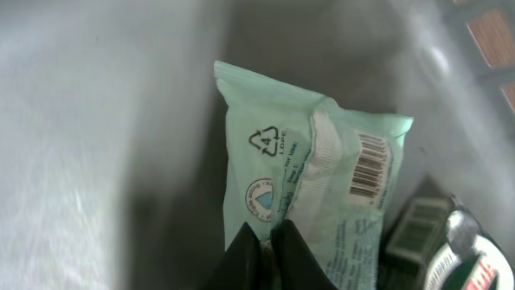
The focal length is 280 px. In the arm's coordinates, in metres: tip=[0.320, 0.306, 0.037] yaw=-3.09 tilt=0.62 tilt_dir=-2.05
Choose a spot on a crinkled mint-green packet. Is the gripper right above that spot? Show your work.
Crinkled mint-green packet: at (315, 152)
Where the gripper would land: (261, 236)
Offset right in the picture ≈ 0.018 m
Offset up in the picture ≈ 0.028 m
Picture right, in the arm's axes = (cos(yaw), sin(yaw)) = (cos(-3.09), sin(-3.09)) = (-0.999, -0.052)
Picture up, in the arm's axes = (-sin(yaw), cos(yaw)) = (0.052, -0.999)
Move = offset right × picture right + offset up × picture up = 0.018 × (-0.999, -0.052) + 0.028 × (0.052, -0.999) = (-0.017, -0.029) m
New position = tip + move = (0.320, 0.306) + (-0.017, -0.029) = (0.303, 0.277) m
Length of the move = √((-0.017)² + (-0.029)²) = 0.034 m
Lined up (within 0.02 m)? 0.034 ≥ 0.02, so no
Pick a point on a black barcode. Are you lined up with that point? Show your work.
Black barcode: at (370, 168)
Where the gripper would land: (261, 236)
Offset right in the picture ≈ 0.041 m
Offset up in the picture ≈ 0.023 m
Picture right, in the arm's axes = (cos(yaw), sin(yaw)) = (cos(-3.09), sin(-3.09)) = (-0.999, -0.052)
Picture up, in the arm's axes = (-sin(yaw), cos(yaw)) = (0.052, -0.999)
Move = offset right × picture right + offset up × picture up = 0.041 × (-0.999, -0.052) + 0.023 × (0.052, -0.999) = (-0.040, -0.025) m
New position = tip + move = (0.320, 0.306) + (-0.040, -0.025) = (0.280, 0.281) m
Length of the move = √((-0.040)² + (-0.025)²) = 0.047 m
Lined up (within 0.02 m)? 0.047 ≥ 0.02, so no
